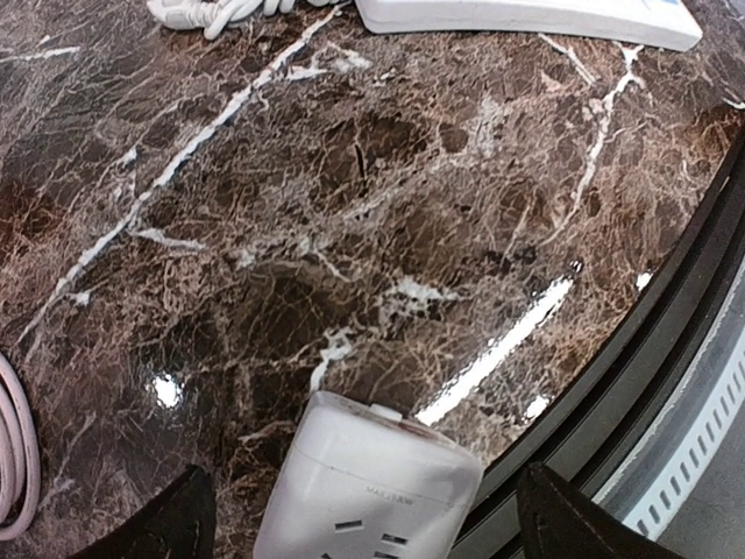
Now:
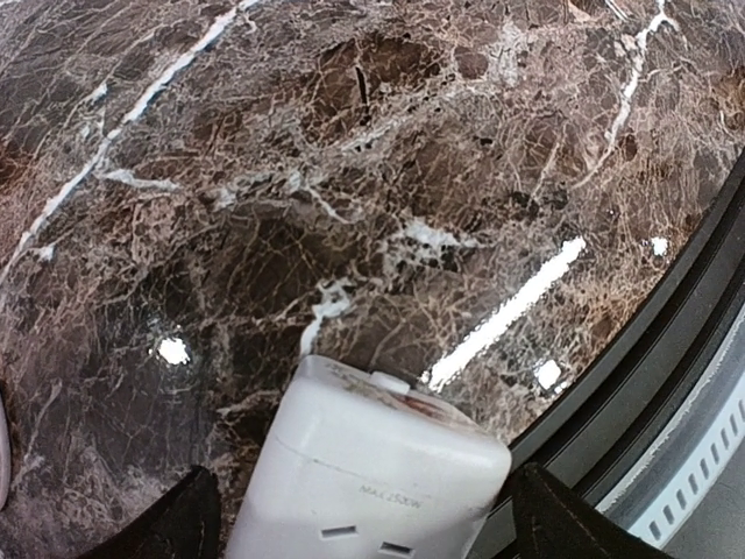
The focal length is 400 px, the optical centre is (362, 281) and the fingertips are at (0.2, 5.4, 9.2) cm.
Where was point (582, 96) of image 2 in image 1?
[551, 161]
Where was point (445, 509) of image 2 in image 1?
[432, 506]
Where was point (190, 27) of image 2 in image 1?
[210, 102]
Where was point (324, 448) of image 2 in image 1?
[337, 458]
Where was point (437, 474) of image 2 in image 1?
[425, 478]
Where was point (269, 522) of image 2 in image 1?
[294, 517]
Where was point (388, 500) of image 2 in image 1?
[387, 498]
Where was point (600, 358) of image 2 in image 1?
[567, 390]
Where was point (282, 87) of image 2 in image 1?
[292, 162]
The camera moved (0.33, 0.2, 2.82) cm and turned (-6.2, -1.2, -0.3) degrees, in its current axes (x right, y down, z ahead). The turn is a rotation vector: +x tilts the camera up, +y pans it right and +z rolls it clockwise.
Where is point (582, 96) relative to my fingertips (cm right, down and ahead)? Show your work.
Match in image 1: (551, 161)
Lens distortion: too large to triangulate
Depth ≈ 15.2 cm
Right of the camera ≈ 10.2 cm
Down from the camera ≈ -8.6 cm
From the fingertips = (right, down, depth) - fingertips = (10.2, -8.6, 15.2) - (0.2, 5.4, 9.2) = (10.0, -14.0, 6.0) cm
Between the fingers? no
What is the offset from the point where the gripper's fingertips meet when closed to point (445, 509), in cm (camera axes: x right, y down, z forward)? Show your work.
Match in image 1: (432, 506)
Lens distortion: noticeable, but triangulation still works here
Without the rotation = (432, 506) rotated by (6.2, 1.2, 0.3) degrees = (436, 453)
Disparity in y = 453 - 509 = -56 px
Pixels from centre = 453 - 281 = 172 px
Depth = (focal length · move down - pixels from centre · move ahead) / disparity = (400 · 0.2 - 172 · 2.82) / (-56) = (80 - 485.04) / (-56) = -405.04 / (-56) = 7.2 cm
Right of the camera ≈ 1.7 cm
Down from the camera ≈ 4.7 cm
From the fingertips = (right, down, depth) - fingertips = (1.7, 4.7, 7.2) - (0.2, 5.4, 9.2) = (1.5, -0.7, -2.0) cm
Between the fingers? maybe
